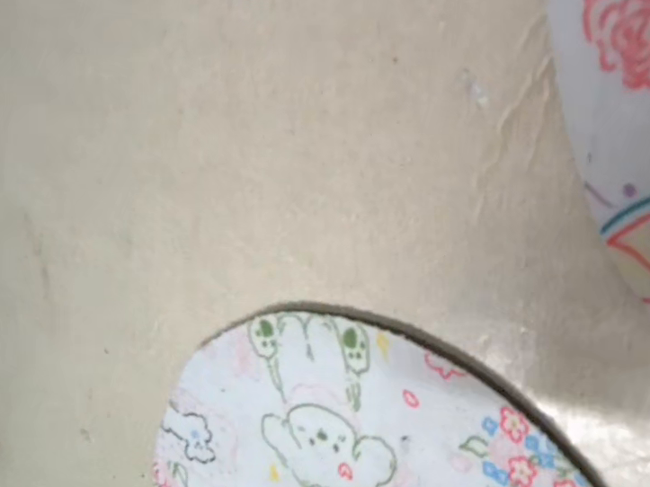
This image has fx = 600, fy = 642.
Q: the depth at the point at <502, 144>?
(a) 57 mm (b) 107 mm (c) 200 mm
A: (b) 107 mm
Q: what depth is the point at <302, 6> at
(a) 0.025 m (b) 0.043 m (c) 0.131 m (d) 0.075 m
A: (c) 0.131 m
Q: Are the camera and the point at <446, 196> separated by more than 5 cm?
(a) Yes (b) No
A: (a) Yes
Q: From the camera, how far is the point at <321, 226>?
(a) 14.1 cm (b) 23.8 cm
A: (a) 14.1 cm
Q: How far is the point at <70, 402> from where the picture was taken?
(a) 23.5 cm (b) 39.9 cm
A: (a) 23.5 cm
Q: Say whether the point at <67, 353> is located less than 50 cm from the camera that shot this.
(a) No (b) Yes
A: (b) Yes
